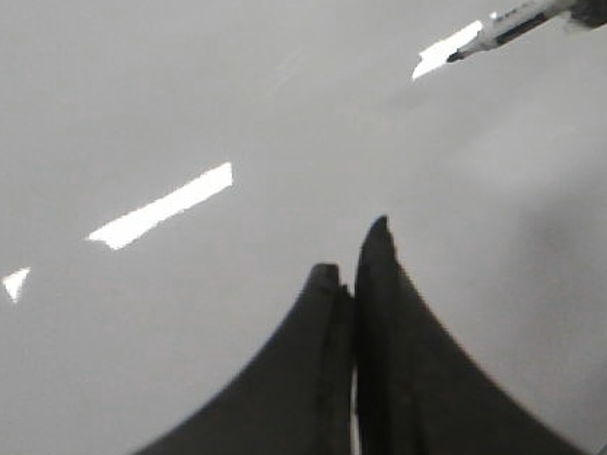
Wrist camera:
the spot at pixel (99, 362) distance to camera ... 14.5 inches
the spot at pixel (362, 41) distance to camera ... 17.4 inches
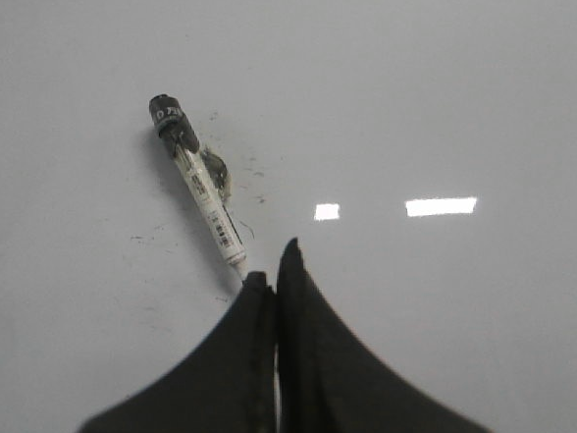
the spot at pixel (286, 283) distance to camera ... 4.5 inches
the spot at pixel (115, 86) distance to camera ... 13.0 inches
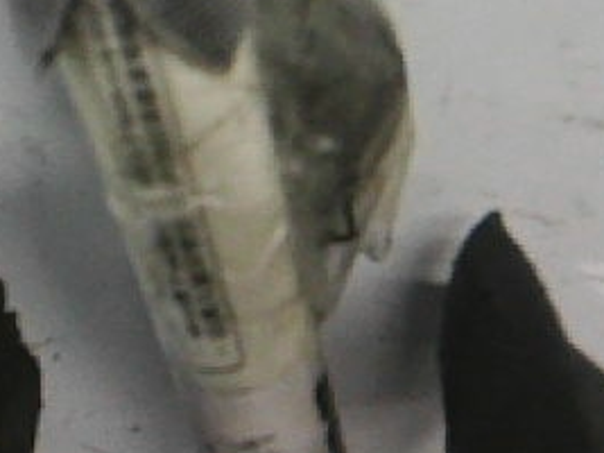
the spot at pixel (577, 216) distance to camera ... 5.0 inches
the spot at pixel (73, 121) distance to camera ... 4.8 inches
